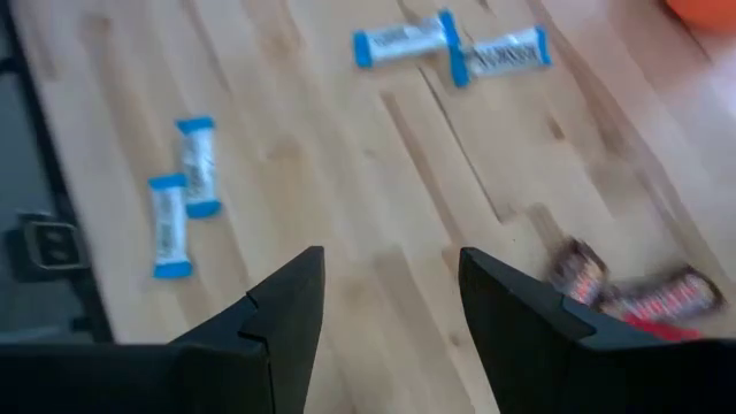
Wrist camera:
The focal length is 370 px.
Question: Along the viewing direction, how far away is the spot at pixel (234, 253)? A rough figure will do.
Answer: 34 cm

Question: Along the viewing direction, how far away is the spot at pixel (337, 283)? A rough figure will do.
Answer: 33 cm

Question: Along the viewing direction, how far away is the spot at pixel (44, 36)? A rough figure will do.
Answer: 40 cm

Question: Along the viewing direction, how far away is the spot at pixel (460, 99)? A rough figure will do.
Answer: 34 cm

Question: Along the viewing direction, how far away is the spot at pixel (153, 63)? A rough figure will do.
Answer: 38 cm

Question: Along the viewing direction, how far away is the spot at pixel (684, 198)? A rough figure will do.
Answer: 31 cm

